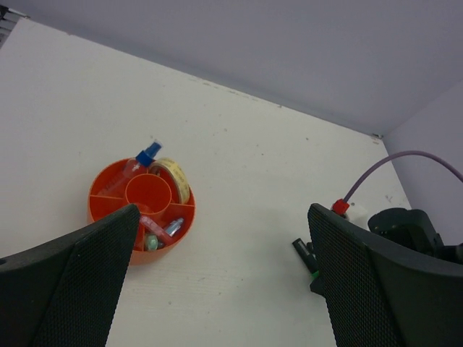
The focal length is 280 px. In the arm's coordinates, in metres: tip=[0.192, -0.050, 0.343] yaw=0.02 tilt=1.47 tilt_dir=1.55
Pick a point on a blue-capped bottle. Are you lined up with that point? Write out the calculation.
Blue-capped bottle: at (147, 156)
Where the gripper would land, going straight down: (130, 319)
Error right in the image ≈ -0.032 m, ignoring height (the point only appears right of the landing spot because of the viewpoint)
Error up in the image ≈ 0.197 m
Image right, in the arm's axes = (cos(yaw), sin(yaw)) = (cos(0.02), sin(0.02)) = (1.000, 0.020)
Image up, in the arm's axes = (-sin(yaw), cos(yaw)) = (-0.020, 1.000)
Move = error right × image right + error up × image up = -0.032 × (1.000, 0.020) + 0.197 × (-0.020, 1.000) = (-0.036, 0.196) m
Goal = tip + move = (0.192, -0.050) + (-0.036, 0.196) = (0.156, 0.146) m
Distance to move = √((-0.036)² + 0.196²) = 0.199 m
Lined up (within 0.02 m)? 0.199 ≥ 0.02, so no
